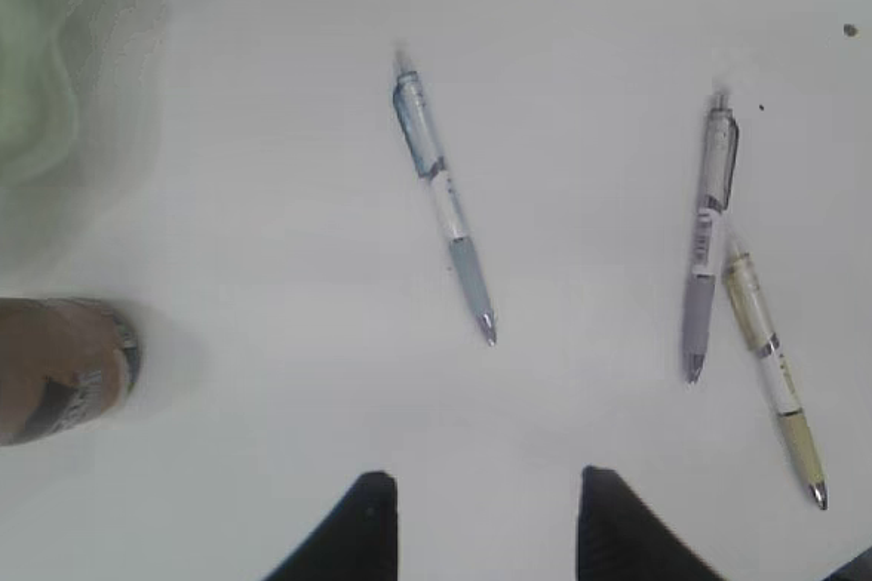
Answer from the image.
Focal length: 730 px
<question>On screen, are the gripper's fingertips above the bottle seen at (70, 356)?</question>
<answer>No.</answer>
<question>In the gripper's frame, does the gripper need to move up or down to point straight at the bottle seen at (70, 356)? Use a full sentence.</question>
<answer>For pointing at the bottle seen at (70, 356), the required vertical shift in the gripper's frame is down.</answer>
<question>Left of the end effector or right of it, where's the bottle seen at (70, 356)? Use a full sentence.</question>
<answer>The bottle seen at (70, 356) lies to the gripper's left.</answer>
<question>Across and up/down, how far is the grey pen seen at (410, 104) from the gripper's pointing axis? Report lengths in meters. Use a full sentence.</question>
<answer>In the end effector's frame, pointing the fingers straight at the grey pen seen at (410, 104) calls for a shift of 0.035 meters left and 0.049 meters up.</answer>
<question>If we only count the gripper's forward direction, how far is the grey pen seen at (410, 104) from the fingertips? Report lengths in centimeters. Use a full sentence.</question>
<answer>Counting only the direction the gripper points, the grey pen seen at (410, 104) is ahead of the jaw tips by 26.5 centimeters.</answer>
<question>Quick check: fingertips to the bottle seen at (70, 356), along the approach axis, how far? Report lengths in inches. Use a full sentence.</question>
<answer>Along the tool axis, the bottle seen at (70, 356) sits beyond the tool tip by 6.5 inches.</answer>
